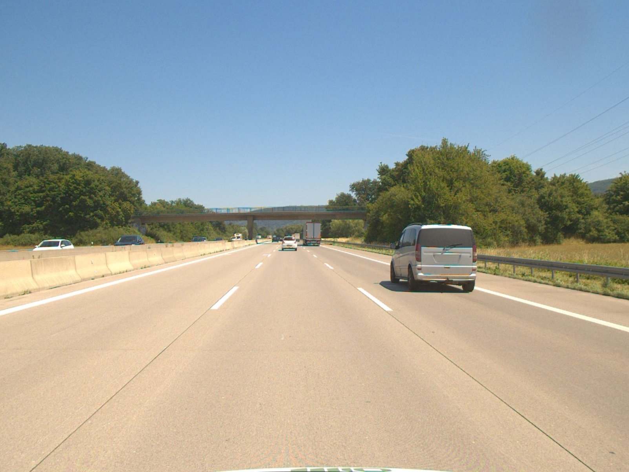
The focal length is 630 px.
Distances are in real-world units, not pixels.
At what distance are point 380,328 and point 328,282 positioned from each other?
10694mm

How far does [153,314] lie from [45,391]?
20.2 feet

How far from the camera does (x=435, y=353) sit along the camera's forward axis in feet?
27.7

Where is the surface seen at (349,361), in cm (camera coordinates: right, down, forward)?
(43, 148, 786)

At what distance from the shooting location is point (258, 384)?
258 inches

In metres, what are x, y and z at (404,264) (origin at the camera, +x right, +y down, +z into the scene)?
(2.85, 0.87, 20.08)

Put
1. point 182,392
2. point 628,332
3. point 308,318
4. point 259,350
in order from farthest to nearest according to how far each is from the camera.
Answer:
point 308,318 > point 628,332 > point 259,350 > point 182,392

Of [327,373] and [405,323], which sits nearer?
[327,373]

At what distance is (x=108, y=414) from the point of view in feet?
17.8

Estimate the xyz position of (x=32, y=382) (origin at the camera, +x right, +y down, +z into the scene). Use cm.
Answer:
(-283, 140, 636)

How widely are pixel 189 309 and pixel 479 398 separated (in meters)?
8.20

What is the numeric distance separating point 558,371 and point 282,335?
4147 mm

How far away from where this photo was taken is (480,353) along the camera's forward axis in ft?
27.9

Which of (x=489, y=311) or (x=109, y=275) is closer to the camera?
(x=489, y=311)

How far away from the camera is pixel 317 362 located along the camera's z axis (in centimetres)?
777

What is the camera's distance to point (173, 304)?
46.3ft

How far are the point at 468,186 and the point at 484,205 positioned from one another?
4739 millimetres

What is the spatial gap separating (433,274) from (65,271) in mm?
11125

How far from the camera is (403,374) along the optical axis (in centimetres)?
713

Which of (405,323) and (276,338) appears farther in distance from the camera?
(405,323)

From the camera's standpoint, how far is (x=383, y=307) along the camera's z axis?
45.7 feet

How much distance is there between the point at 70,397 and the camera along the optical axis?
6.00m

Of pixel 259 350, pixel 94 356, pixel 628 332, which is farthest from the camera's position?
pixel 628 332
